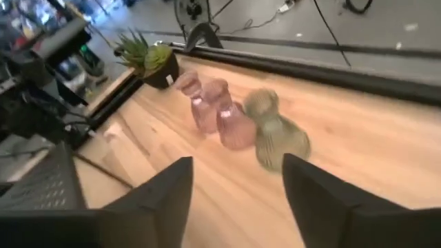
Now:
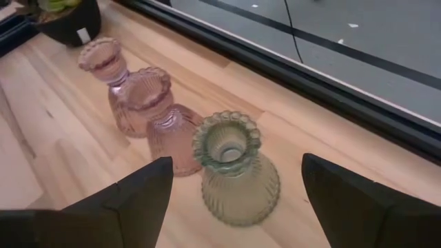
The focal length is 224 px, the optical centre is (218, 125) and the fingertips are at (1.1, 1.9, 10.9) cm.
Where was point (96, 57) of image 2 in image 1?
[184, 82]
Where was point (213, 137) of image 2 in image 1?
[253, 105]
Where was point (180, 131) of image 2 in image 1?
[237, 117]
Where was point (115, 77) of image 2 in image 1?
[195, 92]
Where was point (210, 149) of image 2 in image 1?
[253, 114]
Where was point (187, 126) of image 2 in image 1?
[240, 114]
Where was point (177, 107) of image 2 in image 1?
[233, 103]
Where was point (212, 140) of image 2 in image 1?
[253, 107]
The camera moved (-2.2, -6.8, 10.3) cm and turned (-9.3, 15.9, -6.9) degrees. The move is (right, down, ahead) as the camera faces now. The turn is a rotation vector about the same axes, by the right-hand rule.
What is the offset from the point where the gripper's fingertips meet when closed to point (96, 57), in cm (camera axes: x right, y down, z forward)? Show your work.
Same point in image 1: (184, 82)
Lens distortion: small
Corrected for the turn = (184, 82) rotated by (9.3, -15.9, 6.9) degrees = (121, 29)
Parallax in y = 29 − 57 = -28 px
Pixels from centre = 29 − 125 = -96 px
Depth = (focal length × move down − pixels from centre × move ahead) ÷ parallax = (224 × (-6.8) − (-96) × 10.3) ÷ (-28) = (-1523.2 − (-988.8)) ÷ (-28) = -534.4 ÷ (-28) = 19.1 cm
Right of the camera = (x − centre x) × depth ÷ focal length = (96 − 218) × 19.1 ÷ 224 = -10.4 cm
Down from the camera = (y − centre y) × depth ÷ focal length = (57 − 125) × 19.1 ÷ 224 = -5.8 cm
From the fingertips = (right, down, depth) − fingertips = (-10.4, -5.8, 19.1) − (1.1, 1.9, 10.9) = (-11.5, -7.7, 8.2) cm
Between the fingers? no
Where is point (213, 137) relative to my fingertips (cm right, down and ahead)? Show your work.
Same point in image 1: (253, 105)
Lens distortion: small
Corrected for the turn = (253, 105) rotated by (9.3, -15.9, 6.9) degrees = (195, 68)
Parallax in y = 68 − 137 = -69 px
Pixels from centre = 68 − 125 = -57 px
Depth = (focal length × move down − pixels from centre × move ahead) ÷ parallax = (224 × (-6.8) − (-57) × 10.3) ÷ (-69) = (-1523.2 − (-587.1)) ÷ (-69) = -936.1 ÷ (-69) = 13.6 cm
Right of the camera = (x − centre x) × depth ÷ focal length = (213 − 218) × 13.6 ÷ 224 = -0.3 cm
Down from the camera = (y − centre y) × depth ÷ focal length = (137 − 125) × 13.6 ÷ 224 = 0.7 cm
From the fingertips = (right, down, depth) − fingertips = (-0.3, 0.7, 13.6) − (1.1, 1.9, 10.9) = (-1.4, -1.2, 2.7) cm
Between the fingers? no
